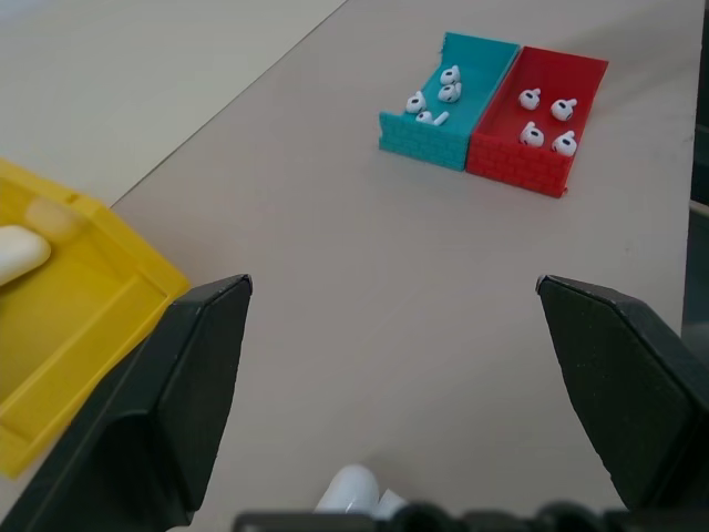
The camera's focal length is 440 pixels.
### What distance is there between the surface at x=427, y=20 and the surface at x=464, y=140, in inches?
approx 9.8 in

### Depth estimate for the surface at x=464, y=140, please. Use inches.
I'd estimate 11.8 in.

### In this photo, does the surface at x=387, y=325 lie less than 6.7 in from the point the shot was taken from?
no

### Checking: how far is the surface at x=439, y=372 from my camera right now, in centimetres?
It's roughly 22.0 cm from the lens.

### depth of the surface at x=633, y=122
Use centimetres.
Roughly 33.0 cm from the viewpoint.

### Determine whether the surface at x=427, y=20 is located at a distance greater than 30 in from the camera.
no

